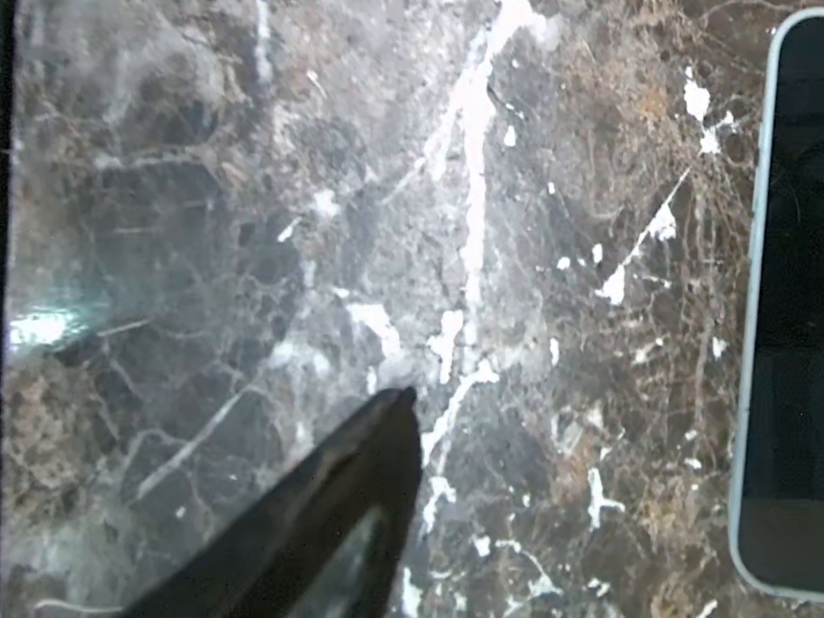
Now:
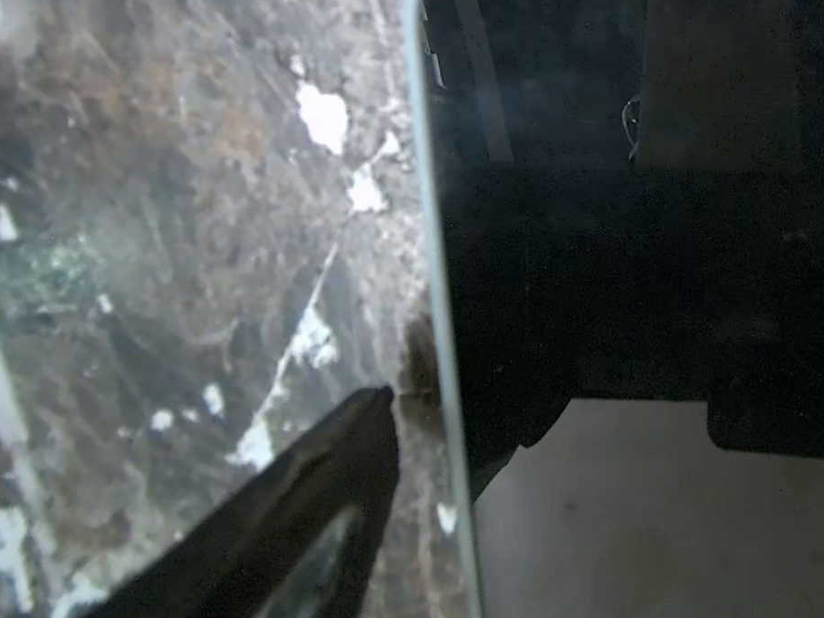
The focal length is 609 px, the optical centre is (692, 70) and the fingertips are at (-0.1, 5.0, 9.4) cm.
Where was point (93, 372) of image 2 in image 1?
[533, 228]
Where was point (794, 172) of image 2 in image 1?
out of view
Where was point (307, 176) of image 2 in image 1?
[681, 130]
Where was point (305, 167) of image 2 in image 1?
[681, 125]
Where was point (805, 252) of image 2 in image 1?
out of view
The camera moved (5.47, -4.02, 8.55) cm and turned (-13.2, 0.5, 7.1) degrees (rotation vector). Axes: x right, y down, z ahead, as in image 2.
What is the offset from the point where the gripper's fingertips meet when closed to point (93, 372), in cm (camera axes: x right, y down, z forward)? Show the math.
Same point in image 1: (533, 228)
Lens distortion: small
With the camera's turn undone = (533, 228) rotated by (13.2, -0.5, -7.1) degrees = (545, 103)
Shift in x = 545 - 93 = 452 px
Pixels from centre = 545 - 692 = -147 px
Depth = (focal length * move right - pixels from centre * move ahead) / shift = (609 * 5.47 - (-147) * 8.55) / 452 = (3331.23 - (-1256.85)) / 452 = 4588.08 / 452 = 10.2 cm
Right of the camera ≈ -10.1 cm
Down from the camera ≈ 4.8 cm
From the fingertips = (right, down, depth) - fingertips = (-10.1, 4.8, 10.2) - (-0.1, 5.0, 9.4) = (-10.0, -0.2, 0.8) cm
Between the fingers? no
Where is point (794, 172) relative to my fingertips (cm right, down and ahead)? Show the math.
Same point in image 1: out of view, so can't triangulate
Depth by eye ≈ 8.9 cm
Right of the camera = (x - centre x) * depth / focal length = (794 - 692) * 8.9 / 609 = 1.5 cm
Down from the camera = (y - centre y) * depth / focal length = (172 - 70) * 8.9 / 609 = 1.5 cm
From the fingertips = (right, down, depth) - fingertips = (1.5, 1.5, 8.9) - (-0.1, 5.0, 9.4) = (1.6, -3.5, -0.5) cm
Between the fingers? no
